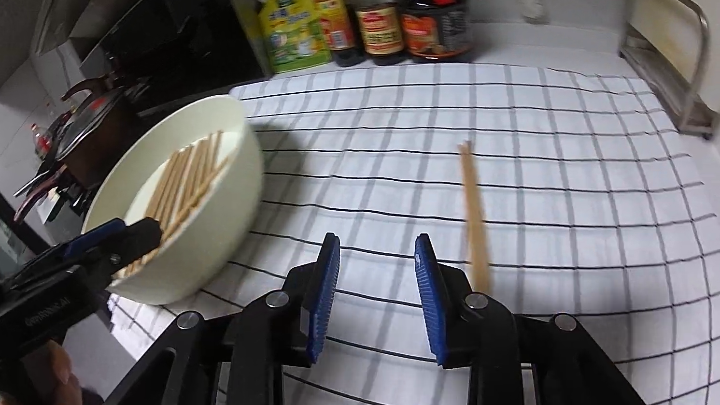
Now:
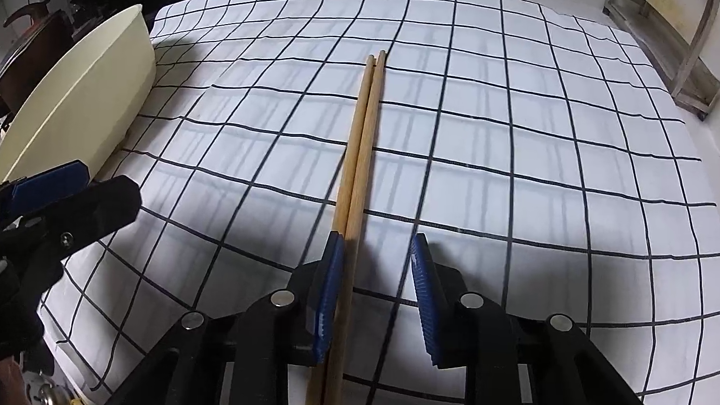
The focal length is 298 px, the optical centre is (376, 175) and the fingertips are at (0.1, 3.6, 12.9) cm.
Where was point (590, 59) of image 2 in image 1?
[615, 117]
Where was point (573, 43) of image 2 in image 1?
[601, 105]
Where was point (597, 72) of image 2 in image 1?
[621, 129]
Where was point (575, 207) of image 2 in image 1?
[613, 240]
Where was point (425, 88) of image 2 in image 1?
[502, 169]
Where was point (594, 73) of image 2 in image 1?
[619, 130]
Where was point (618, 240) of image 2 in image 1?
[642, 257]
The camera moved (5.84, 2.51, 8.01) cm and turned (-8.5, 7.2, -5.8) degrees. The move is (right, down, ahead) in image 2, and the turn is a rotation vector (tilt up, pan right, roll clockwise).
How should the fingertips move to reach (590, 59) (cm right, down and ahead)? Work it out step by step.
Same point in image 1: (615, 117)
Lens distortion: too large to triangulate
Depth by eye ≈ 20.7 cm
Right of the camera ≈ 19.9 cm
Down from the camera ≈ -10.8 cm
From the fingertips = (right, down, depth) - fingertips = (19.9, -10.8, 20.7) - (0.1, 3.6, 12.9) = (19.8, -14.4, 7.8) cm
Would closing now pinch that exact spot? no
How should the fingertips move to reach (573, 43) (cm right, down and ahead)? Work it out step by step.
Same point in image 1: (601, 105)
Lens distortion: too large to triangulate
Depth by eye ≈ 22.2 cm
Right of the camera ≈ 19.2 cm
Down from the camera ≈ -12.9 cm
From the fingertips = (right, down, depth) - fingertips = (19.2, -12.9, 22.2) - (0.1, 3.6, 12.9) = (19.1, -16.5, 9.3) cm
Would closing now pinch that exact spot? no
